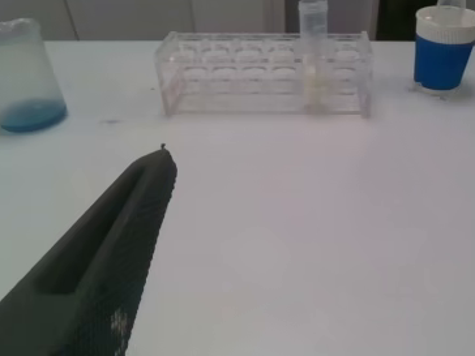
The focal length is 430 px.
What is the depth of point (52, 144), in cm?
45.1
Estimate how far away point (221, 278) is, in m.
0.313
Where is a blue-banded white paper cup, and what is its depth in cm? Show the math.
Location: (444, 41)
Edges: (446, 88), (450, 6)
Size in the image = sqrt((450 - 446)**2 + (88 - 6)**2) = 82 px
Physical size ~ 9.5 cm
Distance = focal length * physical size / size in the image = 430 * 9.5 / 82 = 49.8 cm
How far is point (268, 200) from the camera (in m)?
0.379
